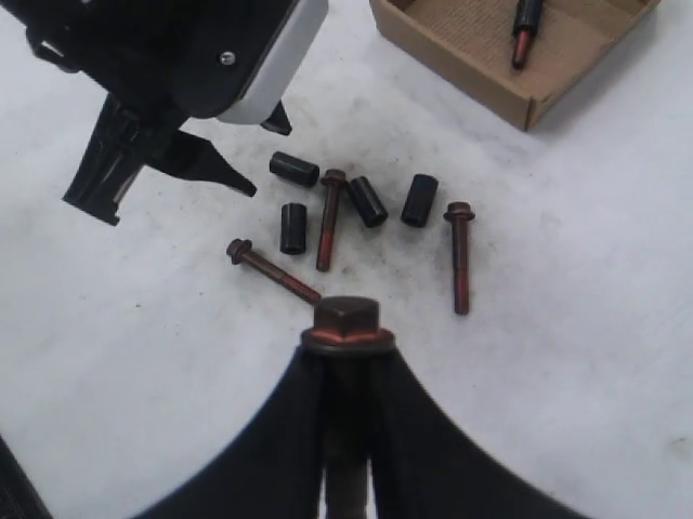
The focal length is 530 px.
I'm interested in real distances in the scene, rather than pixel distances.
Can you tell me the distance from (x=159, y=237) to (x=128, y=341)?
7.8 centimetres

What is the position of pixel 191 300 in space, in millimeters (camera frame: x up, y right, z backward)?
(-46, -111, -377)

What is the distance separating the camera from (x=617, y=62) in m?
0.387

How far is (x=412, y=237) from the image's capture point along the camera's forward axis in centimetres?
36.5

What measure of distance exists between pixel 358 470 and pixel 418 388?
27 millimetres

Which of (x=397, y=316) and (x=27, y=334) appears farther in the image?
(x=27, y=334)

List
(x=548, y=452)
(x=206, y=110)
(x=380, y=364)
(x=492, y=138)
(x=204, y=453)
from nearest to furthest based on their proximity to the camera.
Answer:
(x=380, y=364) < (x=206, y=110) < (x=548, y=452) < (x=204, y=453) < (x=492, y=138)

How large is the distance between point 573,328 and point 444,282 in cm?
8.2

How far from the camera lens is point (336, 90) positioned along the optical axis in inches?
16.54

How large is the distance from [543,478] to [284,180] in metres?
0.258

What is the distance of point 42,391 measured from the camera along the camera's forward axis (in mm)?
372

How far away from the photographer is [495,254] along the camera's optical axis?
0.350 meters

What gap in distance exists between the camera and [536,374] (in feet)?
1.049

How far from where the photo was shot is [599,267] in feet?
1.103

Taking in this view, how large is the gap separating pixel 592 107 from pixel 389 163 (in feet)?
0.485

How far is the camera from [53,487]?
34.7cm

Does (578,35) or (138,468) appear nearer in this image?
(138,468)

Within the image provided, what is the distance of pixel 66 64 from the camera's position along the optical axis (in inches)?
8.54

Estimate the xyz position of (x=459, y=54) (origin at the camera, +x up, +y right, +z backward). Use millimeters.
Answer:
(124, 77, -365)

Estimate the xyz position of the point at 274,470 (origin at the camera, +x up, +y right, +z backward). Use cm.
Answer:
(-3.1, -0.9, -7.0)

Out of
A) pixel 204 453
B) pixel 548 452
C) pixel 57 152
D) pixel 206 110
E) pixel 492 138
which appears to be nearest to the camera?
pixel 206 110

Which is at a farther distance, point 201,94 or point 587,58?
point 587,58

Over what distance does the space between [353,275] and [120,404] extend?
17.9 centimetres
